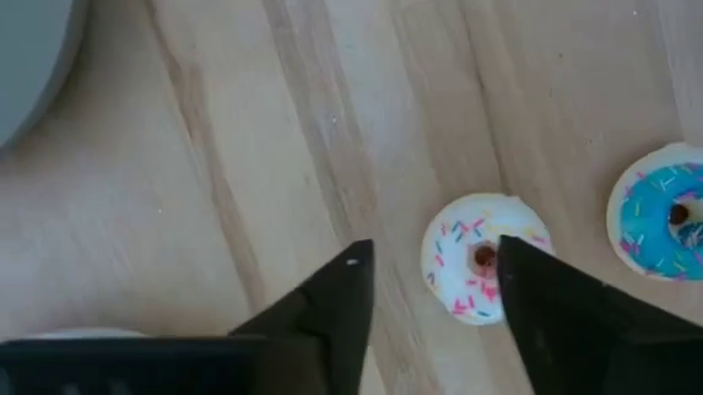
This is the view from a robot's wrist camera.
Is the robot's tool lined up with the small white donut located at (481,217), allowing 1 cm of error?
No
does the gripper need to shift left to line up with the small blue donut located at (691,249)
No
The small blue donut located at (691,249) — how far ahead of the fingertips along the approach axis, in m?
Roughly 0.024 m.
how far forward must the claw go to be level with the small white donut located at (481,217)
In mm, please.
Approx. 38 mm.
